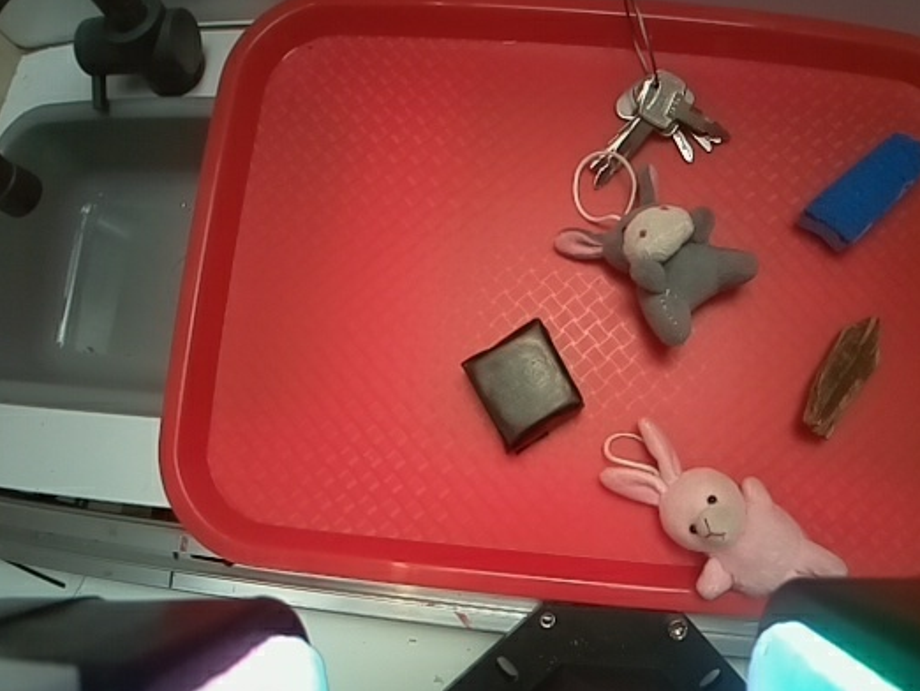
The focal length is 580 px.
**Question:** What's the as-the-crow-flies distance from the blue sponge @ 868,191 to the pink plush bunny @ 725,517?
**Answer:** 17.9 centimeters.

**Question:** How far should the jaws open to grab the blue sponge?
**Answer:** 2.9 centimeters.

**Question:** Determine whether the red tray or the pink plush bunny @ 725,517 is closer to the camera.
**Answer:** The pink plush bunny.

**Question:** What's the distance between the red tray @ 333,258 and the grey plush bunny @ 675,258?
**Answer:** 17.2 centimeters.

